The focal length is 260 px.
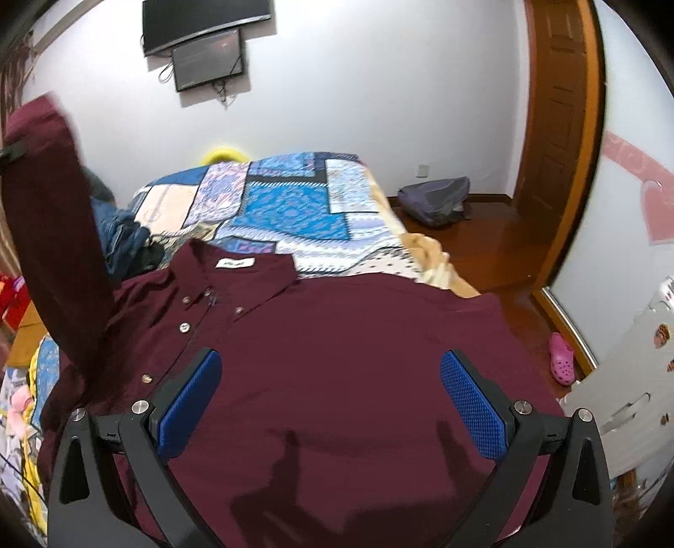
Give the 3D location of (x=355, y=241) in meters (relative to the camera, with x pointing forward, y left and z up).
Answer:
(0.514, -0.054, 0.076)

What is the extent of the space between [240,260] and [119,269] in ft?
0.780

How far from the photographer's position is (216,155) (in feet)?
4.224

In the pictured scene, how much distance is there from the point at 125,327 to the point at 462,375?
40.9cm

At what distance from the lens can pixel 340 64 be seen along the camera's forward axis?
3.485 feet

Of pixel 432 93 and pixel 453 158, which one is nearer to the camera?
pixel 432 93

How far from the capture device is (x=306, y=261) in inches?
17.57

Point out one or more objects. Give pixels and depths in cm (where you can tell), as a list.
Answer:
- wooden door (560, 126)
- grey backpack (436, 197): 137.1 cm
- patchwork blue quilt (286, 207): 63.2 cm
- pink clog (563, 358)
- maroon button-up shirt (337, 358): 23.6 cm

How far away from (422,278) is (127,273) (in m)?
0.513

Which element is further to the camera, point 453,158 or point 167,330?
point 453,158

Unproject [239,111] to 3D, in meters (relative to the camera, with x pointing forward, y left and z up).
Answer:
(1.163, 0.491, 0.932)

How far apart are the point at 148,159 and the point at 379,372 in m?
1.724

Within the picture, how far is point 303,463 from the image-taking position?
14.9cm

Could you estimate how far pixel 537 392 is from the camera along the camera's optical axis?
0.623ft

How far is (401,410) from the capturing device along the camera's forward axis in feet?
0.599

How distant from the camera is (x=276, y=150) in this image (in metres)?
1.366

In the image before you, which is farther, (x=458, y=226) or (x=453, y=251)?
(x=458, y=226)

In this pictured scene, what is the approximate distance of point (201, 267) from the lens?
362 millimetres
